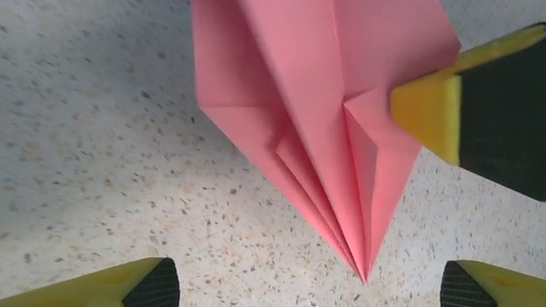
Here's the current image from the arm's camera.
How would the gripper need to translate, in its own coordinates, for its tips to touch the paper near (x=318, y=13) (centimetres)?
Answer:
right: 0.3 centimeters, up: 4.4 centimeters and forward: 9.8 centimeters
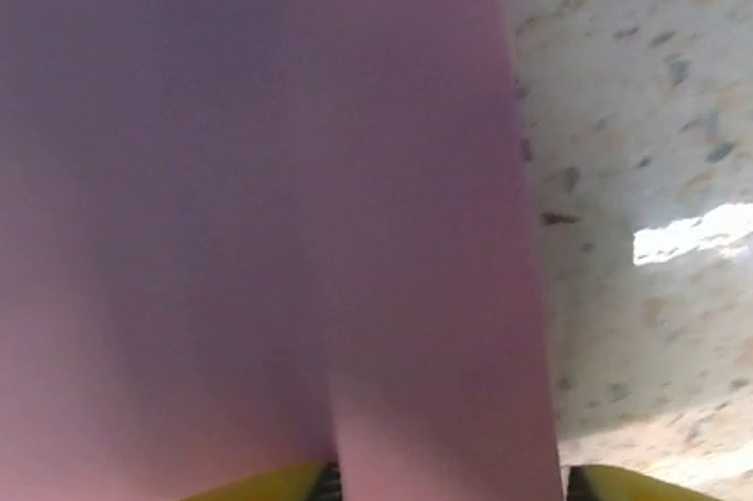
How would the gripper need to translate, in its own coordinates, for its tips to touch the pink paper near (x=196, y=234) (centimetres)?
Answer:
left: 3.0 centimeters, up: 3.6 centimeters and forward: 0.6 centimeters
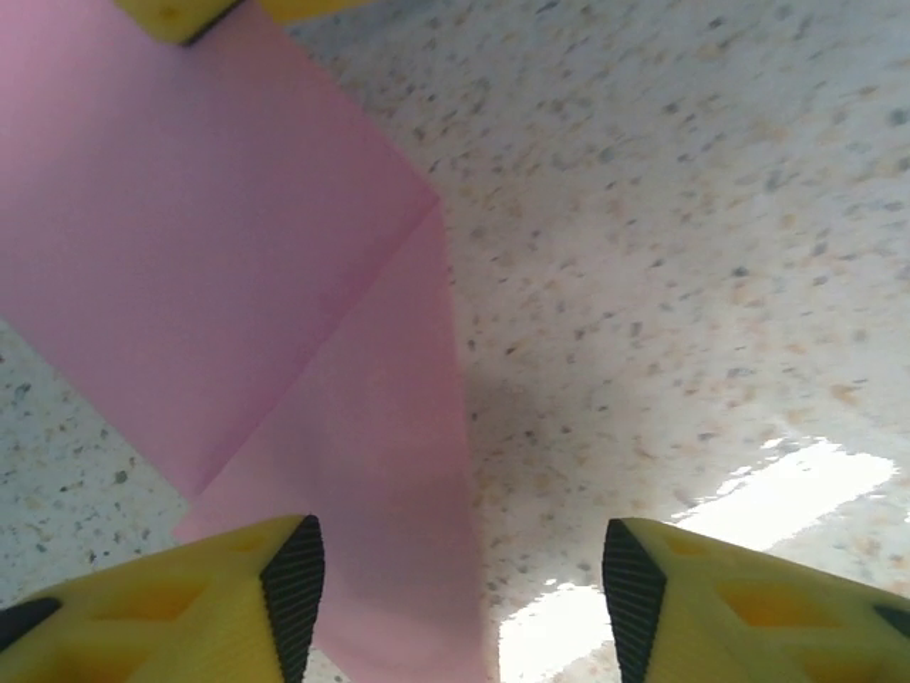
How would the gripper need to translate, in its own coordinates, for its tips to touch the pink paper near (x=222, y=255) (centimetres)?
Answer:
left: 6.1 centimeters, up: 2.9 centimeters and forward: 6.6 centimeters
